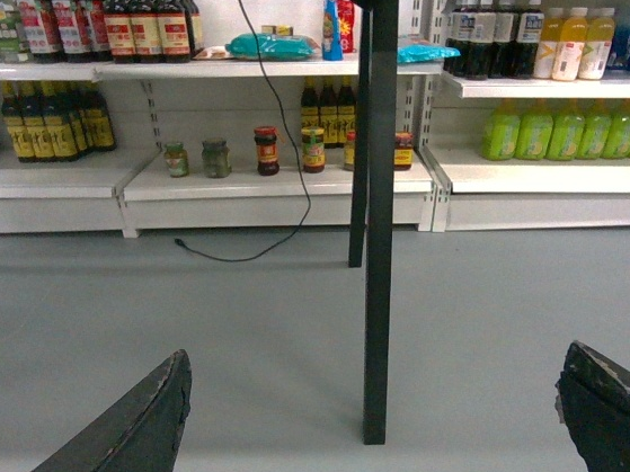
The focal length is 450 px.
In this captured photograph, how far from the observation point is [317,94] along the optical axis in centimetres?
158.1

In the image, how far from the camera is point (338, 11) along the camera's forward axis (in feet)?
4.30

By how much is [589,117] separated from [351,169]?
782 millimetres

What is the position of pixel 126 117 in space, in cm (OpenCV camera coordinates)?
(-66.5, -41.7, 163.7)

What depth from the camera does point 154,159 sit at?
157.9 centimetres

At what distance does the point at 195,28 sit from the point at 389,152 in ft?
3.13

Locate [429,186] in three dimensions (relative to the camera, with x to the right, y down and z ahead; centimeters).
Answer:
(33.6, -14.5, 132.3)

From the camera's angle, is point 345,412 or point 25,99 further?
point 25,99

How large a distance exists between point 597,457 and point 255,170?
1.39 m

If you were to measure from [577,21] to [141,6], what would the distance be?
3.855 feet

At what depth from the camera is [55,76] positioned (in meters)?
1.22

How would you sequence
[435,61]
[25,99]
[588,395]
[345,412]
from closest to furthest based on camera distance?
[588,395] < [345,412] < [435,61] < [25,99]

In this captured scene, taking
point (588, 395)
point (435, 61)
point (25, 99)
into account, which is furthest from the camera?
point (25, 99)

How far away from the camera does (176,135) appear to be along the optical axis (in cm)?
165.8

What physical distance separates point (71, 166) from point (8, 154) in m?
0.30

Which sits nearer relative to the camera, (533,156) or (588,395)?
(588,395)

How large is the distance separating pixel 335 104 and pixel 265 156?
1.142 ft

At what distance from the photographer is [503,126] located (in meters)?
1.42

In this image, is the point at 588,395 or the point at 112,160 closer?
the point at 588,395

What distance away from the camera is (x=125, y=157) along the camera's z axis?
1.58 meters

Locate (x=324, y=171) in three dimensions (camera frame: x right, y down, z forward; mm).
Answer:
(27, -199, 1420)

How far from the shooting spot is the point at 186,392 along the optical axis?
0.10 metres

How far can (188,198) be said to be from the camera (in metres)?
1.35
